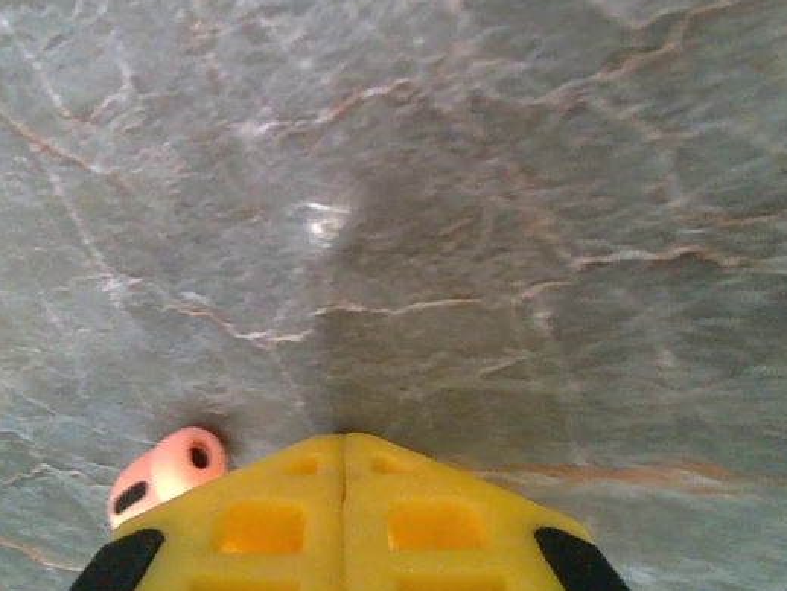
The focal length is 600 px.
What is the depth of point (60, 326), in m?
0.103
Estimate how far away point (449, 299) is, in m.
0.073
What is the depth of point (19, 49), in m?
0.078
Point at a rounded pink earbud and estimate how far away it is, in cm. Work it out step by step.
Location: (189, 457)
Edges: (109, 497), (220, 443)
Apparent span = √((220 - 109)² + (497 - 443)²) = 123 px
True span ≈ 2.1 cm
Distance = focal length × true span / apparent span = 600 × 2.1 / 123 = 10.2 cm
